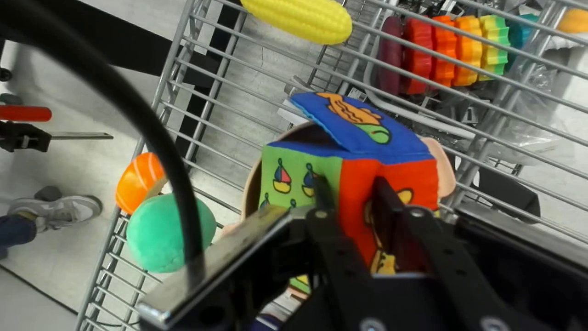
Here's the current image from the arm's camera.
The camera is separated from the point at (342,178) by 15.3 centimetres.
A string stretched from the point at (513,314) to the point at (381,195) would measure 7.2 centimetres.
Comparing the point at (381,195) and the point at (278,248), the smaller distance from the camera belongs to the point at (278,248).
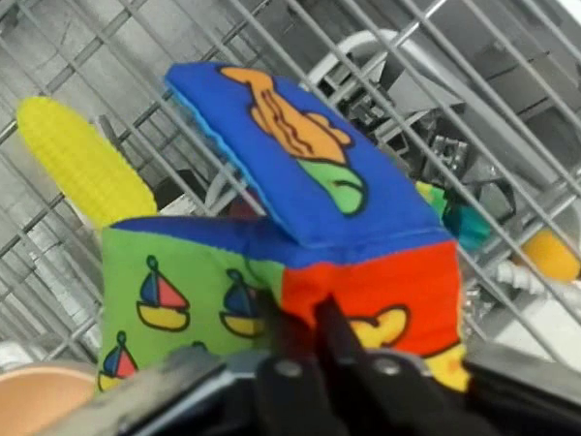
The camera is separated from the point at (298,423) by 10.6 centimetres.
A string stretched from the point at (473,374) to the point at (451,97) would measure 78.3 centimetres.
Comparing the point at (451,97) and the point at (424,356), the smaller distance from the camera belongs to the point at (424,356).
